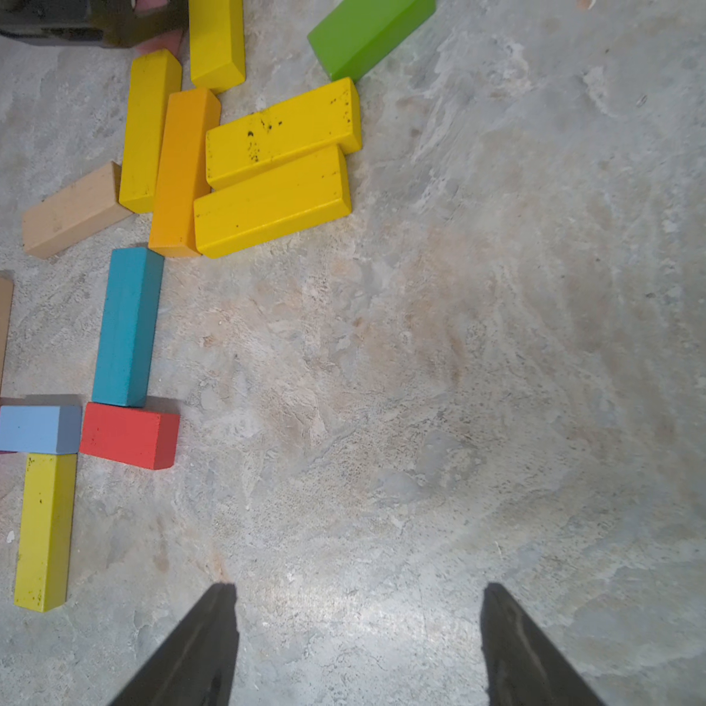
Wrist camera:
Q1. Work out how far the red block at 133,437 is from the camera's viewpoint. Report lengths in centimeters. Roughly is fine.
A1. About 23 centimeters

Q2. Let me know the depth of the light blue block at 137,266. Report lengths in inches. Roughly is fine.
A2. About 9 inches

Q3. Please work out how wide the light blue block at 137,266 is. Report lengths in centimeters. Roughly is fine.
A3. About 3 centimeters

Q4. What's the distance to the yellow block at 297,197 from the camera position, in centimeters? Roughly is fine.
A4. About 21 centimeters

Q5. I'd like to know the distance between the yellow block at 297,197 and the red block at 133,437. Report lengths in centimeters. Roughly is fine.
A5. About 16 centimeters

